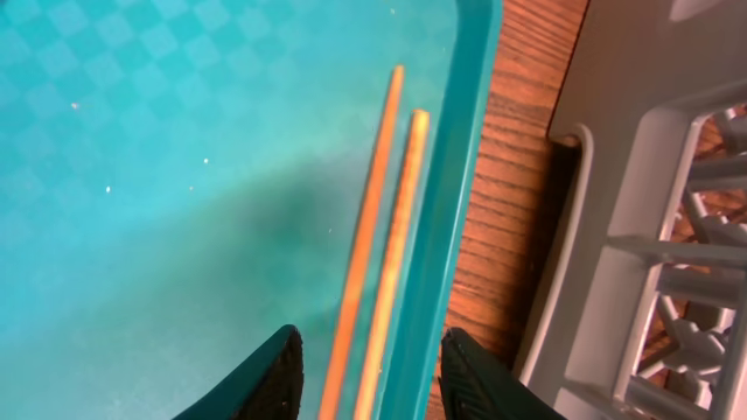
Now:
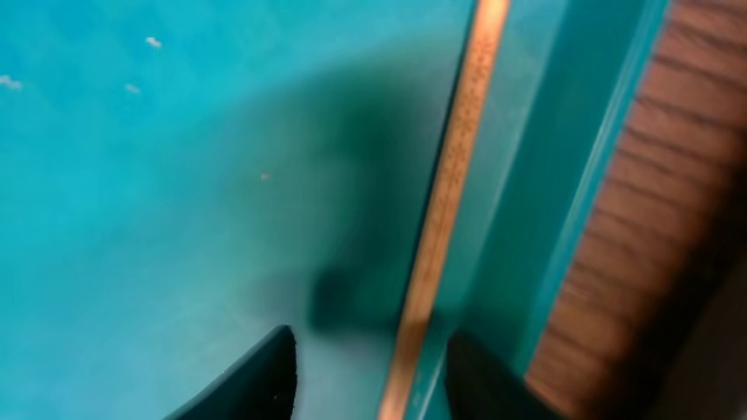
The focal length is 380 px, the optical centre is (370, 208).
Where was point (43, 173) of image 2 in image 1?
[120, 247]
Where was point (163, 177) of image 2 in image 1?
[206, 243]
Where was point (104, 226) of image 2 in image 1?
[163, 280]
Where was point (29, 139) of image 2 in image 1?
[111, 226]
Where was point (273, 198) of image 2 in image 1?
[280, 250]
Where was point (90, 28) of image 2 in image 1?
[159, 154]
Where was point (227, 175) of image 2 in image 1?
[249, 238]
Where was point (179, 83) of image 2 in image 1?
[217, 184]
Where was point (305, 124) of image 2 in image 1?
[298, 203]
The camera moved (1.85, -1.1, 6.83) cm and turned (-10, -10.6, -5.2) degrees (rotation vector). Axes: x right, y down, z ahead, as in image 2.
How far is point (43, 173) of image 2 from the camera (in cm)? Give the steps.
Same point in image 1: (120, 247)
Lens distortion: small
With the camera's turn undone = (120, 247) rotated by (10, 10.6, 5.2) degrees = (211, 162)
Parallax in x = 211 - 43 = 168 px
Pixels from centre = 211 - 370 = -159 px
Depth = (focal length * move right - pixels from centre * move ahead) / parallax = (380 * 1.85 - (-159) * 6.83) / 168 = (703 - (-1085.97)) / 168 = 1788.97 / 168 = 10.6 cm
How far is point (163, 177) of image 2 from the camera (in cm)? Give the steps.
Same point in image 1: (206, 243)
Lens distortion: small
With the camera's turn undone = (206, 243) rotated by (10, 10.6, 5.2) degrees = (284, 165)
Parallax in x = 284 - 163 = 121 px
Pixels from centre = 284 - 370 = -86 px
Depth = (focal length * move right - pixels from centre * move ahead) / parallax = (380 * 1.85 - (-86) * 6.83) / 121 = (703 - (-587.38)) / 121 = 1290.38 / 121 = 10.7 cm
